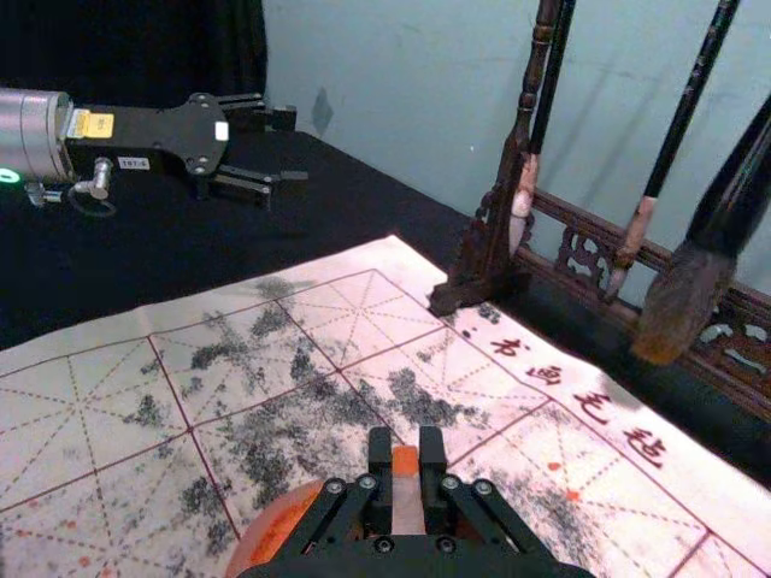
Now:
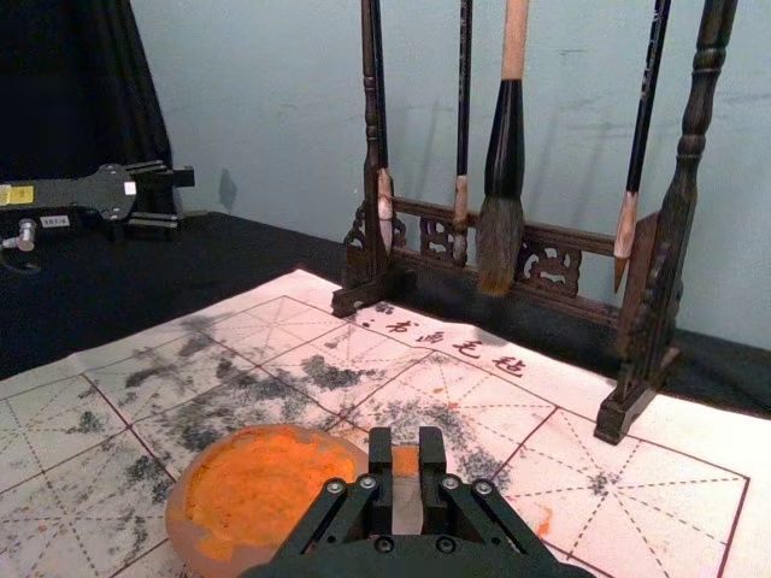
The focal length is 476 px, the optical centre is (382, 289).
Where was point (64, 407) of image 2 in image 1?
[124, 383]
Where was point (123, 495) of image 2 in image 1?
[175, 532]
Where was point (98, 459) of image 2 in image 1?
[153, 468]
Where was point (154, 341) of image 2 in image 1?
[227, 305]
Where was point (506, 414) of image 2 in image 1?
[641, 528]
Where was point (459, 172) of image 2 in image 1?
[648, 192]
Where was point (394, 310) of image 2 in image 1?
[501, 318]
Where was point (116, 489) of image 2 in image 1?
[168, 520]
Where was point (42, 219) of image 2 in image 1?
[120, 159]
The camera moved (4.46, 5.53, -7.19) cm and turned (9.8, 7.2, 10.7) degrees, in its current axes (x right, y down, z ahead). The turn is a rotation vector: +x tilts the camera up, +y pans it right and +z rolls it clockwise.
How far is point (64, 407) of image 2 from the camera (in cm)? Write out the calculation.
Same point in image 1: (124, 383)
Lens distortion: small
Corrected for the turn = (124, 383) rotated by (-9.8, -7.2, -10.7) degrees = (55, 544)
Disparity in y = 544 - 407 = 137 px
Pixels from centre = 544 - 289 = 255 px
Depth = (focal length * move down - pixels from centre * move ahead) / disparity = (476 * 5.53 - 255 * (-7.19)) / 137 = (2632.28 - (-1833.45)) / 137 = 4465.73 / 137 = 32.6 cm
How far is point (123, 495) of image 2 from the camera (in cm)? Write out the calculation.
Same point in image 1: (175, 532)
Lens distortion: small
Corrected for the turn = (175, 532) rotated by (-9.8, -7.2, -10.7) degrees = (136, 716)
Disparity in y = 716 - 495 = 221 px
Pixels from centre = 716 - 289 = 427 px
Depth = (focal length * move down - pixels from centre * move ahead) / disparity = (476 * 5.53 - 427 * (-7.19)) / 221 = (2632.28 - (-3070.13)) / 221 = 5702.41 / 221 = 25.8 cm
